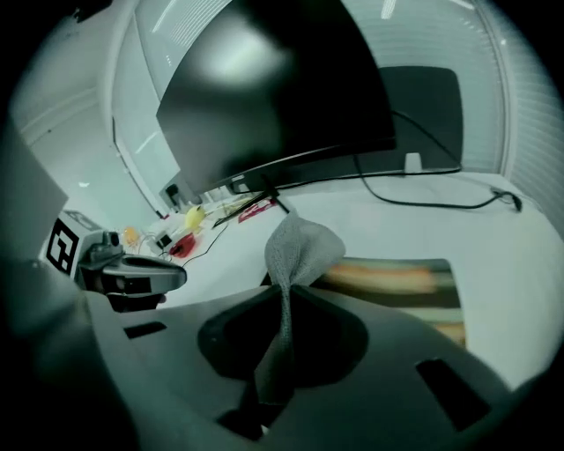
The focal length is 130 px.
Question: The spot at (x=341, y=224) or the spot at (x=215, y=231), farther from camera? Answer in JSON.
Answer: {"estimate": "spot at (x=215, y=231)"}

Question: Compare the spot at (x=189, y=169) with the spot at (x=337, y=262): which one is closer to the camera? Answer in JSON.
Answer: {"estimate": "spot at (x=337, y=262)"}

Question: Let me know the depth of the spot at (x=370, y=232). Measure in mm. Answer in JSON.
Answer: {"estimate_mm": 176}

Question: Say the depth of the spot at (x=260, y=258). Measure in mm. Answer in JSON.
Answer: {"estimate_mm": 219}

